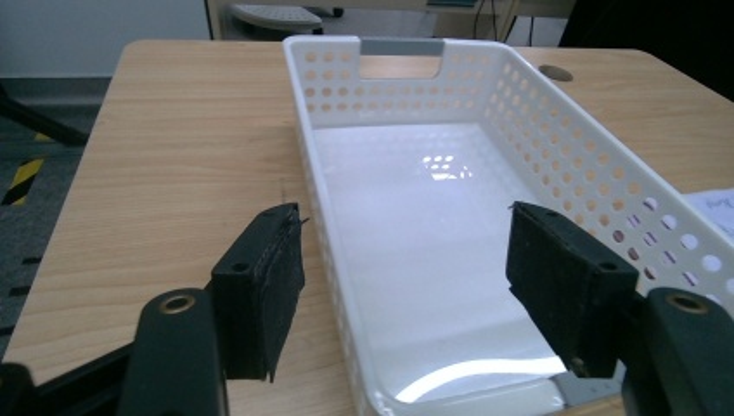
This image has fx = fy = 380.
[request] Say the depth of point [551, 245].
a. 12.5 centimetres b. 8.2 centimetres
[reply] b. 8.2 centimetres
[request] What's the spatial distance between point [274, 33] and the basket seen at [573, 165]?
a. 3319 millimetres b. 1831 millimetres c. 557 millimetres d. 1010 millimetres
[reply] b. 1831 millimetres
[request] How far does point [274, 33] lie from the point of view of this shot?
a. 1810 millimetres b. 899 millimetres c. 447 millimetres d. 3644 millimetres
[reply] a. 1810 millimetres
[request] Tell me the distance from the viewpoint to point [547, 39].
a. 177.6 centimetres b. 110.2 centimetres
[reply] a. 177.6 centimetres
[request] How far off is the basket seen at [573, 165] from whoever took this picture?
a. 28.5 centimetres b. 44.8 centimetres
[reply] a. 28.5 centimetres
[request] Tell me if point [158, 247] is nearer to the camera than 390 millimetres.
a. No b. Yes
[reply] b. Yes
